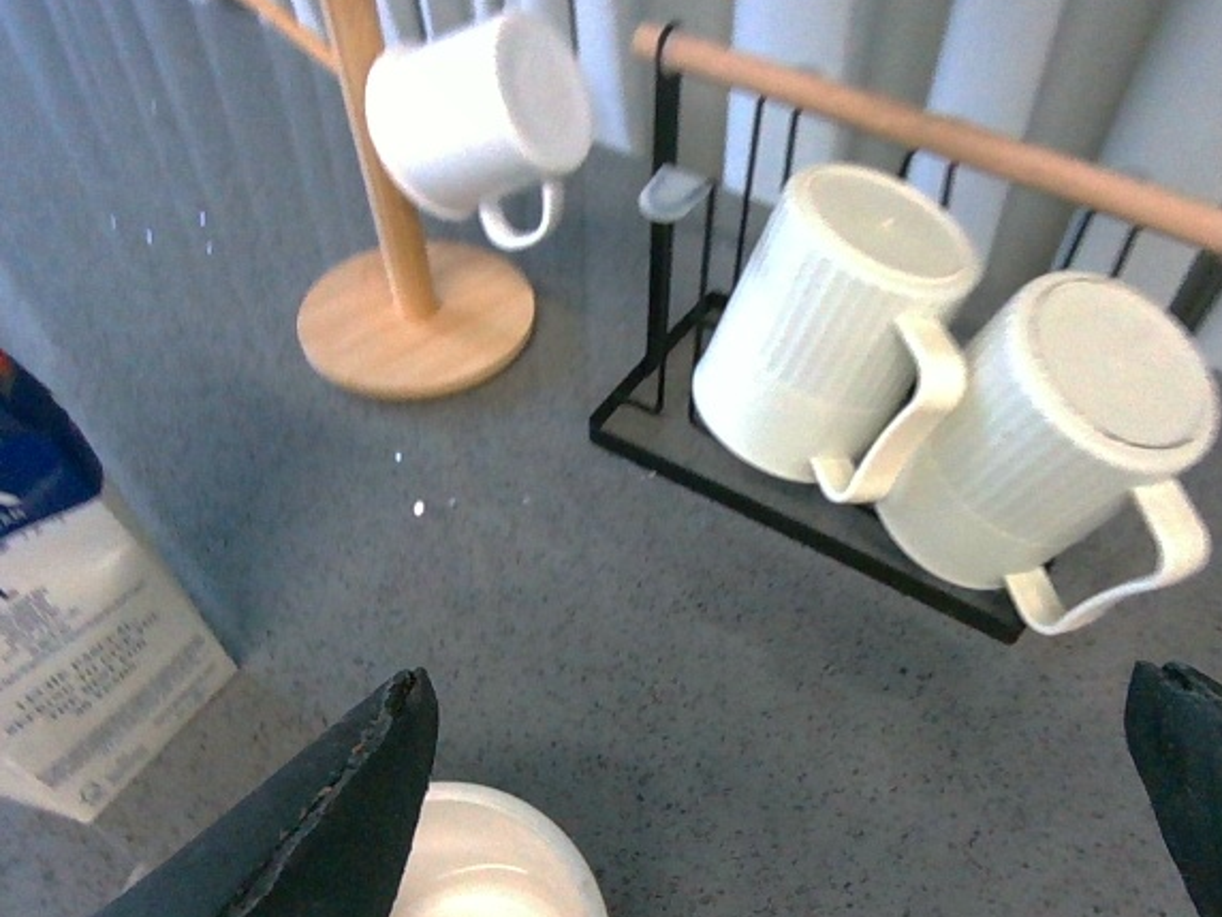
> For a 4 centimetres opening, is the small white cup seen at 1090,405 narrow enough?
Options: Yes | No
No
